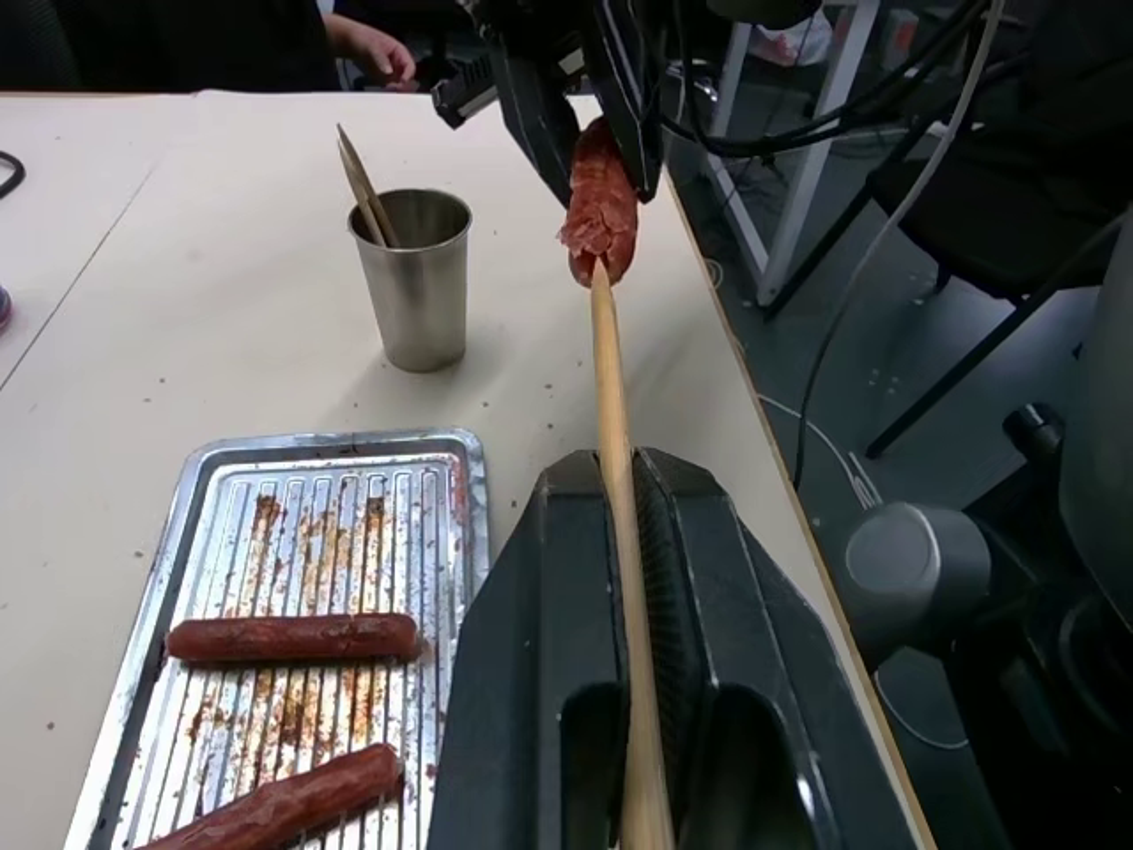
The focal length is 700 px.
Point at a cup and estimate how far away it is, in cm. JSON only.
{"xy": [418, 278], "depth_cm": 33.8}
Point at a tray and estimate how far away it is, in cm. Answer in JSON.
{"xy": [312, 523], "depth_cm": 30.8}
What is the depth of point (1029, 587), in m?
0.39
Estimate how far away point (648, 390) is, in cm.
38.7
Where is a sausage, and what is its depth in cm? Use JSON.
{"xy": [337, 636], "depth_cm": 25.6}
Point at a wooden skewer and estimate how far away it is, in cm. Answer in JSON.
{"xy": [647, 822], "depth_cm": 6.4}
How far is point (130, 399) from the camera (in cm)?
36.3
